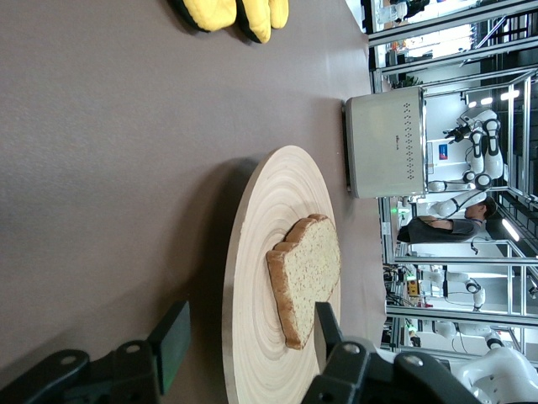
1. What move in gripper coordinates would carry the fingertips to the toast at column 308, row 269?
right 5.0 cm, then down 2.6 cm, then forward 19.7 cm
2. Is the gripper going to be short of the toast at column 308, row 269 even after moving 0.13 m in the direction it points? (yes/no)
yes
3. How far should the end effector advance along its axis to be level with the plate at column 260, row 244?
approximately 13.7 cm
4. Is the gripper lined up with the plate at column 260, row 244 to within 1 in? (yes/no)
yes
